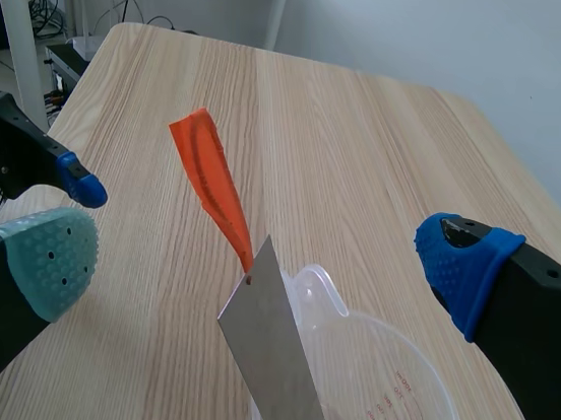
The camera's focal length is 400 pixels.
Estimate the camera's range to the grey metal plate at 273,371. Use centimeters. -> 16.9 centimeters.
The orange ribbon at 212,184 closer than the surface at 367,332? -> Yes.
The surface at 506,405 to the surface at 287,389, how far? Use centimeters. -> 19.6 centimeters.
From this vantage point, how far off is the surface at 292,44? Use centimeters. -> 123.2 centimeters.
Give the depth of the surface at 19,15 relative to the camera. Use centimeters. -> 80.6 centimeters.
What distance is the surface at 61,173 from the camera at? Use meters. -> 0.229 meters.
